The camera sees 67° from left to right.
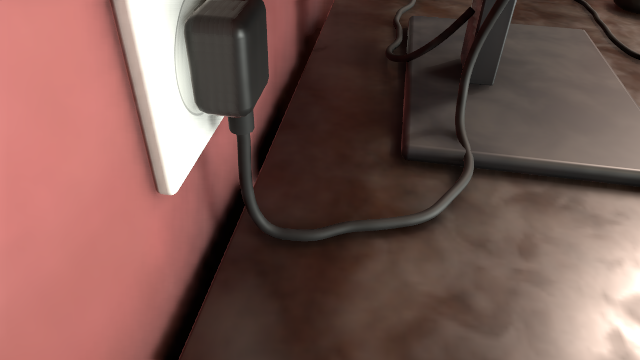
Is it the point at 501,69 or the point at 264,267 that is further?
the point at 501,69

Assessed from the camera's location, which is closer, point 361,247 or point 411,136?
point 361,247

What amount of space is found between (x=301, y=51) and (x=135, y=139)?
31.6 cm

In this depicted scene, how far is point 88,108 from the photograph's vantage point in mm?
139

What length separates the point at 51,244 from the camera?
5.11 inches

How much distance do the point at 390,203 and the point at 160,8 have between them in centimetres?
16.6

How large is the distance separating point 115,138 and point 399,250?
149mm

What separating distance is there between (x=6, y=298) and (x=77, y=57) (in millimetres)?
64

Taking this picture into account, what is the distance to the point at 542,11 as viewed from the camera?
535 millimetres

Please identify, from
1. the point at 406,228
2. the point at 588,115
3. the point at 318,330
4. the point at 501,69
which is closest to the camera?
the point at 318,330

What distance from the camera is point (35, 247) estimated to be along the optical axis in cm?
12.4

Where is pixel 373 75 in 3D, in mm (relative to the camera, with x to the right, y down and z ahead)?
(45, -87, 402)

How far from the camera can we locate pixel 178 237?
216mm

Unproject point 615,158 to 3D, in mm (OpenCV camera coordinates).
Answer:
(181, -13, 295)

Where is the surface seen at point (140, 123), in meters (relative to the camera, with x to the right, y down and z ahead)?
(-0.062, -0.020, 0.167)

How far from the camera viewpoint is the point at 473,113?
334 millimetres

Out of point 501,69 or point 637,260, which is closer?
point 637,260

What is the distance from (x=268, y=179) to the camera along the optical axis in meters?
0.290

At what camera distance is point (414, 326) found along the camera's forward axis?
21.2 centimetres

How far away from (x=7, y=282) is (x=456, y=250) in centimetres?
19.7

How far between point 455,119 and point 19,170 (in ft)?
0.838

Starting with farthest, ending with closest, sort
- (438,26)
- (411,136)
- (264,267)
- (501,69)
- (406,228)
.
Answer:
(438,26)
(501,69)
(411,136)
(406,228)
(264,267)

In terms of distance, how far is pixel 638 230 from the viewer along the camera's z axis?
0.864 ft
